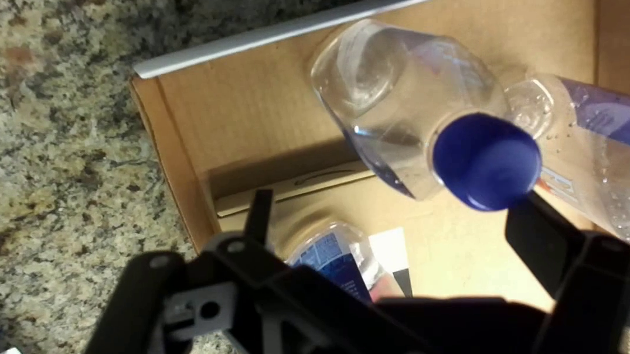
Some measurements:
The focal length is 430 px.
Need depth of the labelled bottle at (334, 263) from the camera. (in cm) 26 cm.
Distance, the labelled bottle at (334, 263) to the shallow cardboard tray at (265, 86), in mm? 127 mm.
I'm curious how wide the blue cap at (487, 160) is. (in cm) 3 cm.
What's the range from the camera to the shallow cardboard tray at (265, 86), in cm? 29 cm.
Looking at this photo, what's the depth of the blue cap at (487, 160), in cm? 13 cm.
